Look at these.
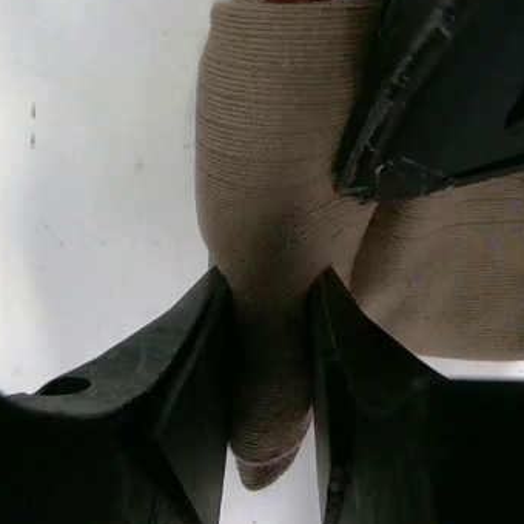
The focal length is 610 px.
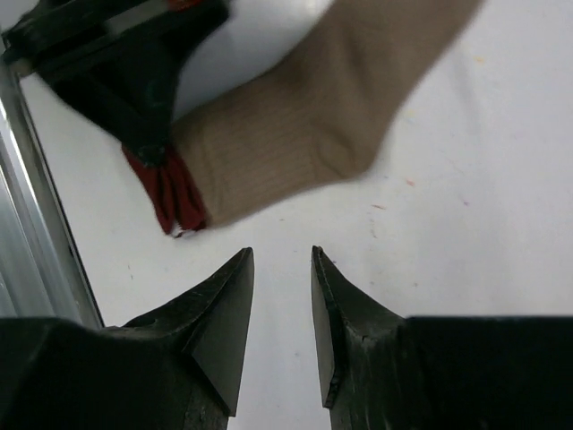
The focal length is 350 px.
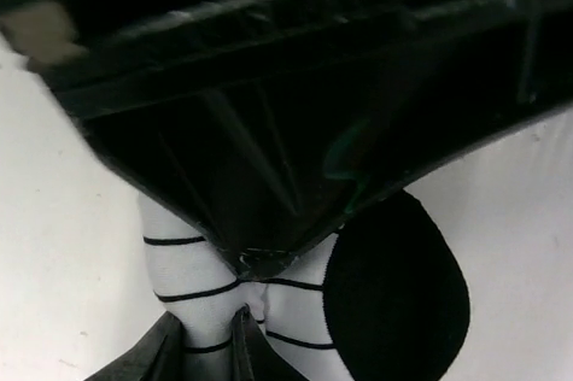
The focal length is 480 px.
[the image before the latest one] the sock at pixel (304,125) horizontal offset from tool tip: right 0.012 m
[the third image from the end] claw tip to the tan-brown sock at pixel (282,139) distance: 0.053 m
